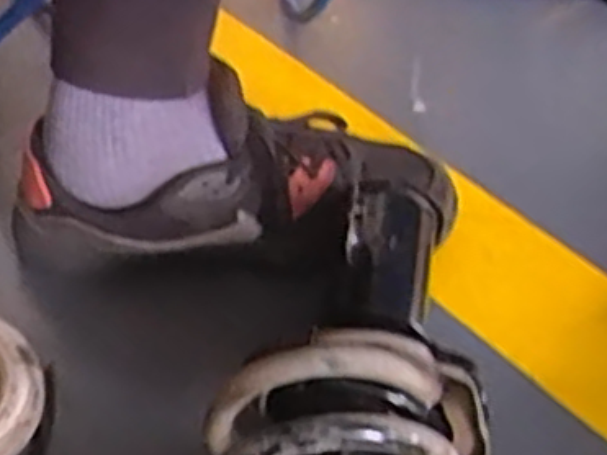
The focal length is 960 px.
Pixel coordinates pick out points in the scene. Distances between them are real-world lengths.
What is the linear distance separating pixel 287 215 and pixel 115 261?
120 mm

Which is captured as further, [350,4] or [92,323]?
[350,4]

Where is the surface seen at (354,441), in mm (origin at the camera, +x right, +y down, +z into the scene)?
(21, 90, 407)

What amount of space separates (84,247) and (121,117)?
116mm

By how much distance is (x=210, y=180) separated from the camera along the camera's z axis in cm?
54.6

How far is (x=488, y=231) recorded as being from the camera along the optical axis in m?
0.658

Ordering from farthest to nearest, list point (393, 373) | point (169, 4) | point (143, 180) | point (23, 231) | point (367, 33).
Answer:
point (367, 33) → point (23, 231) → point (143, 180) → point (169, 4) → point (393, 373)

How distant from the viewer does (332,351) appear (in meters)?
0.430

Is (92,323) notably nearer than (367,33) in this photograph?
Yes

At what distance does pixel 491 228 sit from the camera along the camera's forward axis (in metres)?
0.661

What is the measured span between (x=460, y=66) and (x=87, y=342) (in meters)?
0.435

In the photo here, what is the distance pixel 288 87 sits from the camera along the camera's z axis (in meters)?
0.767

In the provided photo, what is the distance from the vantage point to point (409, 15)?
2.829 ft

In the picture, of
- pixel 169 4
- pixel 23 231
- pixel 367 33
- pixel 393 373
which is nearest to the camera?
pixel 393 373

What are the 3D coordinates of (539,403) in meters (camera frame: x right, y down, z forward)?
(0.138, 0.104, 0.574)

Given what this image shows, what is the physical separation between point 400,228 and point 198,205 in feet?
0.381

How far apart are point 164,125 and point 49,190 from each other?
82 millimetres

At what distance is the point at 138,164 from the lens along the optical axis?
0.531 m

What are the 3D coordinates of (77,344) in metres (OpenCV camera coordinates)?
(-0.136, 0.071, 0.573)

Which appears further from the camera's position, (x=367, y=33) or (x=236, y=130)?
(x=367, y=33)

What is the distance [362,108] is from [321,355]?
334mm

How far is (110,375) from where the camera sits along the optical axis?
1.868 ft

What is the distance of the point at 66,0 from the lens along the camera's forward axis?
19.40 inches
